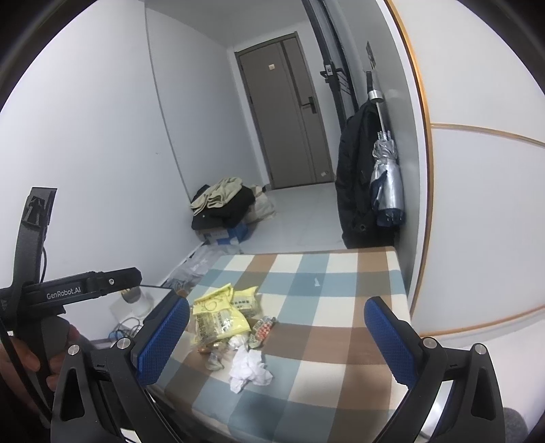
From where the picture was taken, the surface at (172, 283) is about 106.6 cm away.
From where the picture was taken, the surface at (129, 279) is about 15.1 cm away.
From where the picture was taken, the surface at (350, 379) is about 20.5 cm away.
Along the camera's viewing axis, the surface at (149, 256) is 111.2 cm out.
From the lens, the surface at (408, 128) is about 28.7 cm away.
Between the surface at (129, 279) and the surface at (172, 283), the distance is 105.1 cm.
